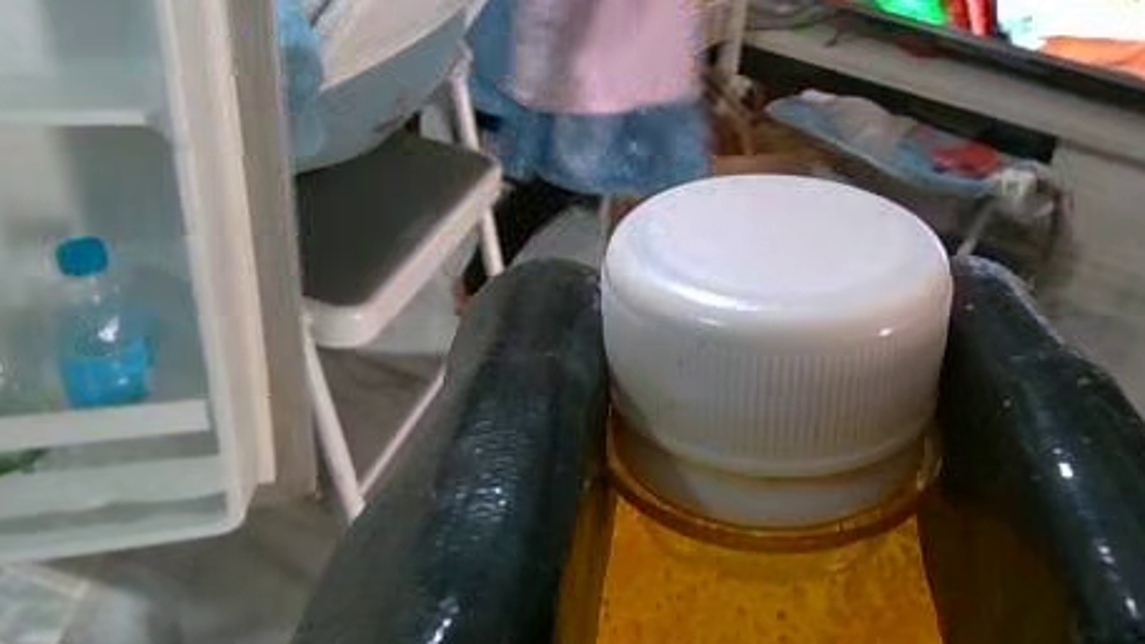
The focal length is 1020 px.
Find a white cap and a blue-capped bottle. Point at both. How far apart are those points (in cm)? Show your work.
White cap: pixel (772, 301), depth ~ 7.3 cm
Blue-capped bottle: pixel (106, 357), depth ~ 72.1 cm
Difference across the image ~ 41.7 cm
Depth difference = 72.1 - 7.3 = 64.8 cm
Distance = sqrt(difference across the image**2 + depth difference**2) = sqrt(41.7**2 + 64.8**2) = 77.1 cm
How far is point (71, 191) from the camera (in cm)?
69.1
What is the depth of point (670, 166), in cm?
137.7
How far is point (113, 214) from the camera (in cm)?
70.2
